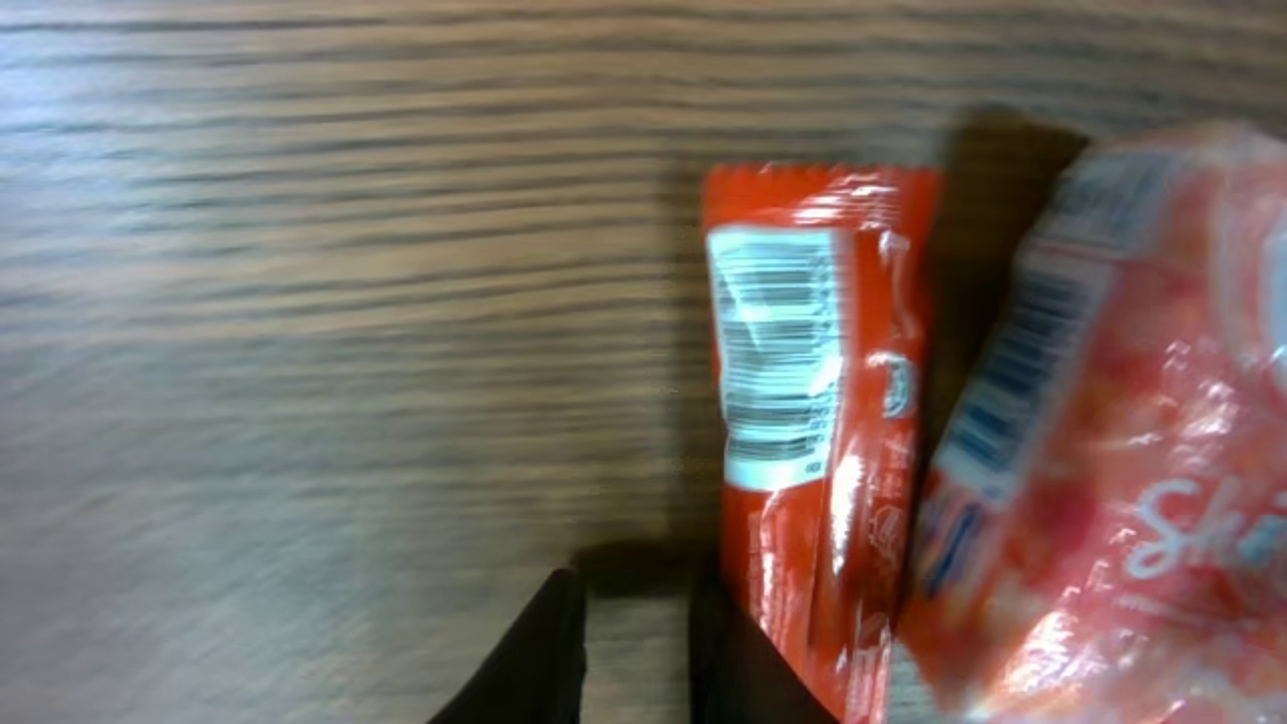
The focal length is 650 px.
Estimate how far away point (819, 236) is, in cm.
7.4
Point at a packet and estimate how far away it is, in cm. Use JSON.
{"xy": [815, 230], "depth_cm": 7.4}
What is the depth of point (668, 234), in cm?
8.4
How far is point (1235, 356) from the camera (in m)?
0.063
